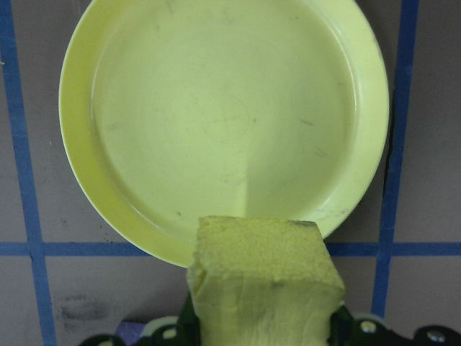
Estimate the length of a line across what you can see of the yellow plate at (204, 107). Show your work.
True size ≈ 18.5 cm
Edge pixels: (62, 132), (385, 132)
Size in the image = 385 − 62 = 323 px
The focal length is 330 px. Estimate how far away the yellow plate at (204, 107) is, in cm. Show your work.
Distance = focal length × true size / size in the image = 330 × 18.5 / 323 = 18.9 cm
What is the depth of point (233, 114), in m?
0.204
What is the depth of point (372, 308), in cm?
23.7
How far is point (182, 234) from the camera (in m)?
0.214
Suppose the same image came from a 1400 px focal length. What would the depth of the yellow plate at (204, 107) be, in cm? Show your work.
Distance = focal length × true size / size in the image = 1400 × 18.5 / 323 = 80.2 cm
